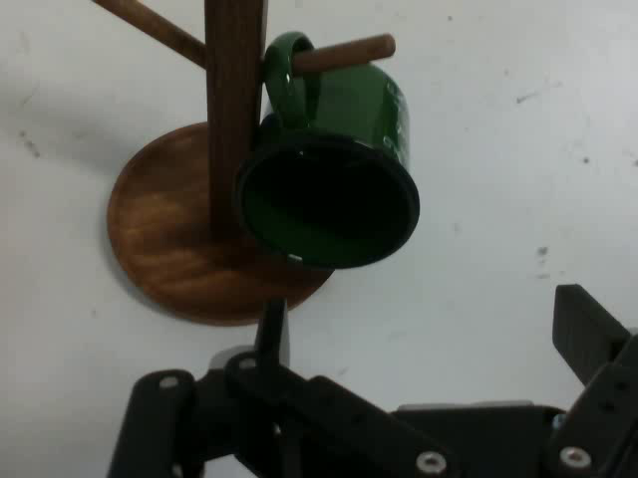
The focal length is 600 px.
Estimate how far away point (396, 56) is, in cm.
48.0
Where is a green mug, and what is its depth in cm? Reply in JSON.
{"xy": [329, 194], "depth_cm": 34.5}
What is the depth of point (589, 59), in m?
0.52
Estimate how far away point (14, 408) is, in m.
0.31
